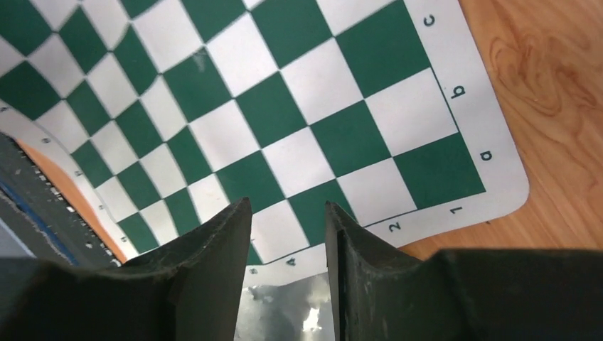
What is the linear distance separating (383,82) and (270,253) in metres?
0.15

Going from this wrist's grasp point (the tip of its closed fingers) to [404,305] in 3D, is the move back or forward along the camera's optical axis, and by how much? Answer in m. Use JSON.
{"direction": "back", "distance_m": 0.108}

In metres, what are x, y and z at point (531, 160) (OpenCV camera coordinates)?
(0.118, -0.004, 0.153)

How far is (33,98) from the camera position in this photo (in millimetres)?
264

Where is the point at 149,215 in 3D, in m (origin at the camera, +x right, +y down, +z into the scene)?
(-0.132, 0.041, 0.268)

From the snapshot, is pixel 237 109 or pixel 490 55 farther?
pixel 237 109

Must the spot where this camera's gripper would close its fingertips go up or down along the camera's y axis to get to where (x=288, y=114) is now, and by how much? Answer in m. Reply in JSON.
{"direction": "up", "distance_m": 0.052}

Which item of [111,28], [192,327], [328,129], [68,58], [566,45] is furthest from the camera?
[68,58]

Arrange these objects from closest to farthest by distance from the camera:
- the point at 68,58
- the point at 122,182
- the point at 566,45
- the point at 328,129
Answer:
the point at 566,45
the point at 328,129
the point at 68,58
the point at 122,182

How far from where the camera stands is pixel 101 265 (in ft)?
1.08

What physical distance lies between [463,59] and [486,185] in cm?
6.8

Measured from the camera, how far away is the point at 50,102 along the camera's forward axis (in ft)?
0.85

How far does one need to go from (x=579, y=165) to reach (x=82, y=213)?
1.279 feet

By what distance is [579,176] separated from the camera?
0.15 metres

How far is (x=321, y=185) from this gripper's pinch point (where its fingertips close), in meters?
0.05

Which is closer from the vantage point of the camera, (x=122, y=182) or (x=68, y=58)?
(x=68, y=58)

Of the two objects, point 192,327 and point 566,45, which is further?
point 566,45

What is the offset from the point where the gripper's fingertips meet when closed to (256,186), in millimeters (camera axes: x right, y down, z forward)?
(-24, -5, 68)

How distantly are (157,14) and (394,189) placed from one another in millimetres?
186

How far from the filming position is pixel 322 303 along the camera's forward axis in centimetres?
23.6

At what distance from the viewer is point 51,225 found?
1.094 feet

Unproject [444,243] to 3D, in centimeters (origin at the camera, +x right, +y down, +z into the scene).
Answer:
(8.9, 4.6, 18.5)

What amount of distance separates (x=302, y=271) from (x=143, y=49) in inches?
7.70

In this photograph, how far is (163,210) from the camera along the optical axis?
260 millimetres

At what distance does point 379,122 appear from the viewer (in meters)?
0.17

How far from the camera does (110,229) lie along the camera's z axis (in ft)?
0.97

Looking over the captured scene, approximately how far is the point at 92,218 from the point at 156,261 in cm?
28.6
